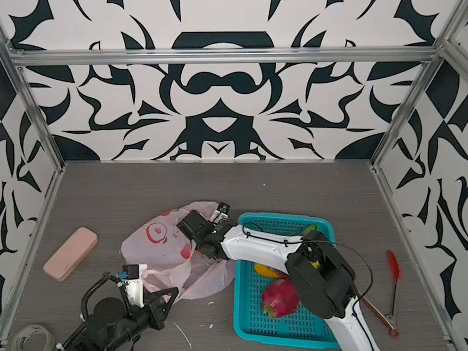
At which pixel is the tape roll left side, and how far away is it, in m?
(24, 331), 0.814 m
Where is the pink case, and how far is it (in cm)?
(82, 241), 99.1 cm
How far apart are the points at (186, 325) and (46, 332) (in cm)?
34.1
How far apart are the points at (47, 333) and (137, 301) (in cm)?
27.4
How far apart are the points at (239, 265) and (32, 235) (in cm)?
70.2
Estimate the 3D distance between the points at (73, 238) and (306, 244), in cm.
70.3
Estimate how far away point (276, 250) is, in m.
0.608
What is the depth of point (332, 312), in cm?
56.0
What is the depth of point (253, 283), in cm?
93.8
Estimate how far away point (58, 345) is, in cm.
63.8
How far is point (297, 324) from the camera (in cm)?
86.4
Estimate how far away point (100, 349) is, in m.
0.631
